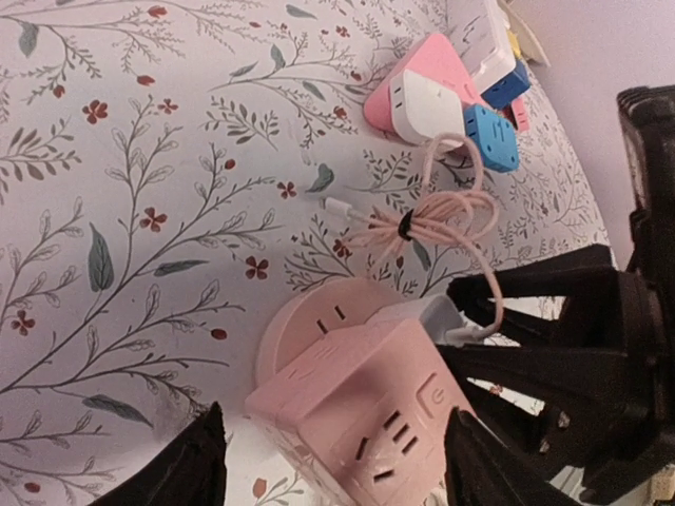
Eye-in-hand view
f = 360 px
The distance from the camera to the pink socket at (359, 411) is 10.3 cm.
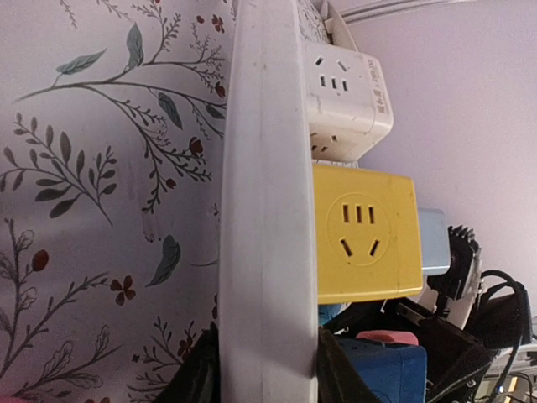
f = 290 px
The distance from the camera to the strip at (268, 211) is 8.5 cm.
